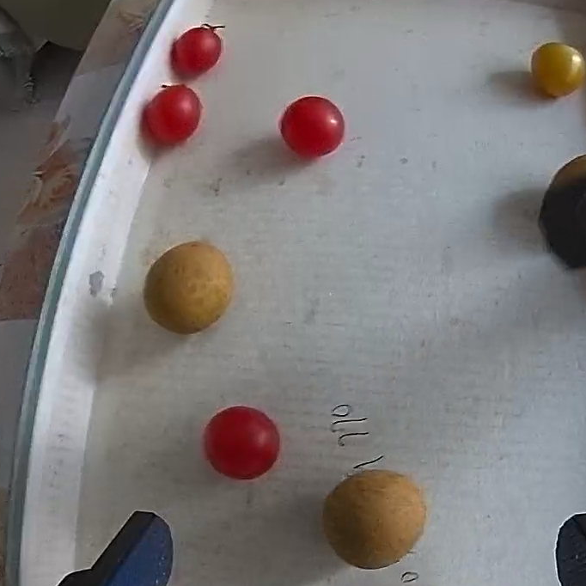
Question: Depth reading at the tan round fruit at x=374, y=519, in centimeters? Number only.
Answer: 12.4

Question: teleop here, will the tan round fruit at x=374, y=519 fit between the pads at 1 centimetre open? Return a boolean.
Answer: false

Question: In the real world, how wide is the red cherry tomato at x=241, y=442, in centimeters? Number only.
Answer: 2.1

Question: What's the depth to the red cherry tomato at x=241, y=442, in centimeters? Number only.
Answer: 13.5

